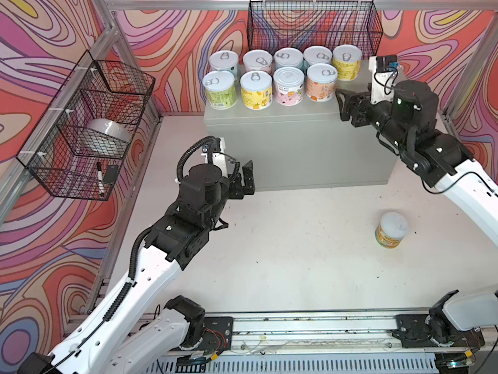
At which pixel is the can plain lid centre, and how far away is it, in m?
(289, 80), 0.737 m
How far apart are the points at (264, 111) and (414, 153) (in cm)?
37.8
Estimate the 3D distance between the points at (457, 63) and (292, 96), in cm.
73.1
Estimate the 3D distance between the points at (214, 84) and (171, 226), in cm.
34.8
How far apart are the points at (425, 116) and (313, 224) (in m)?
0.547
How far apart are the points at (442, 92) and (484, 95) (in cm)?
17.4
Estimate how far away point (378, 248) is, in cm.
89.4
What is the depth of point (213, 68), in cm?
77.1
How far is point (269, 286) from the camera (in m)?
0.824
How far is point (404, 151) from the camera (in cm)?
52.8
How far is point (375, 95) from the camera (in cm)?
60.1
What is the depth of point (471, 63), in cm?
109.8
